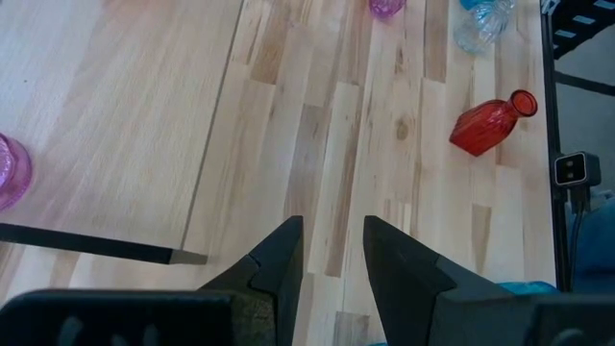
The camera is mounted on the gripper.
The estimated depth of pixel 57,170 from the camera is twenty-four centimetres.
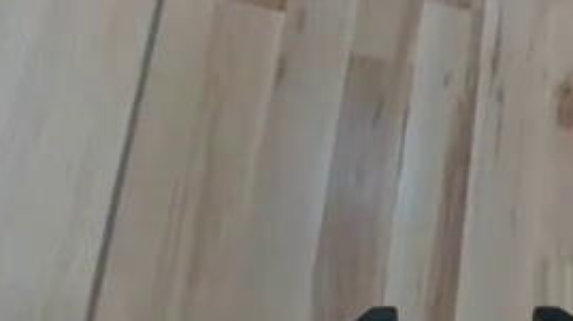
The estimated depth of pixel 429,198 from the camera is forty-three centimetres.
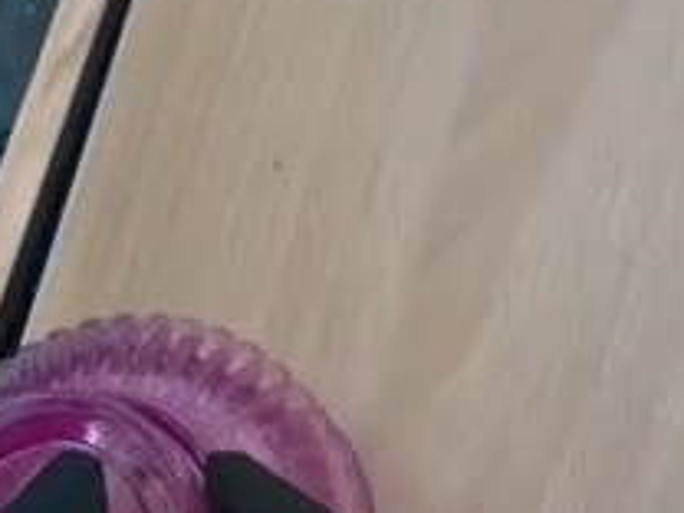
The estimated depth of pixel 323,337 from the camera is twenty-three centimetres.
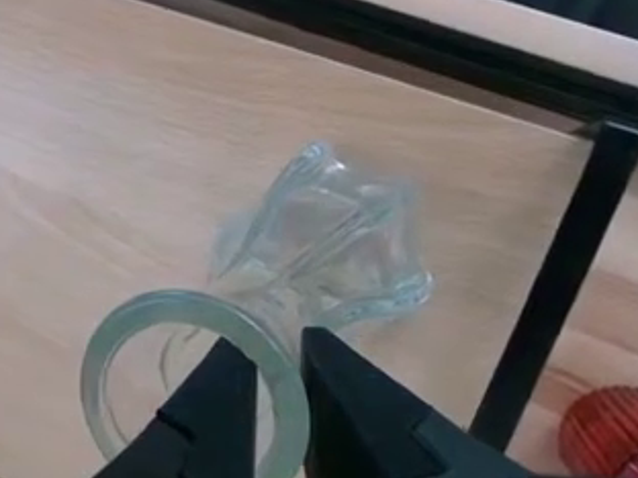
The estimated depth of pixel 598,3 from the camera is sixty-nine centimetres.
